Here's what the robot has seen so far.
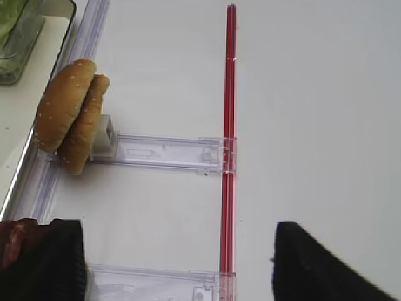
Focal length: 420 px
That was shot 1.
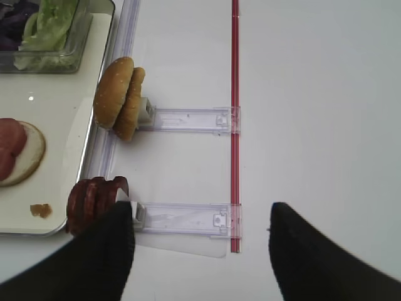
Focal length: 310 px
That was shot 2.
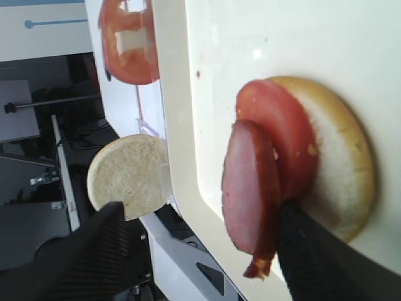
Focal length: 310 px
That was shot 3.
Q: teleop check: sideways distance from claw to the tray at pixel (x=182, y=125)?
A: left 0.6 inches
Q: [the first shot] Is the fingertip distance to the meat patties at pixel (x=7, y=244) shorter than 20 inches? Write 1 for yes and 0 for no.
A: 1
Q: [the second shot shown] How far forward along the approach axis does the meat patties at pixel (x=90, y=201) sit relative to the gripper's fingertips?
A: 6.5 inches
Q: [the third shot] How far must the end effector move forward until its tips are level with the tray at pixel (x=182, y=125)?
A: 6.3 inches
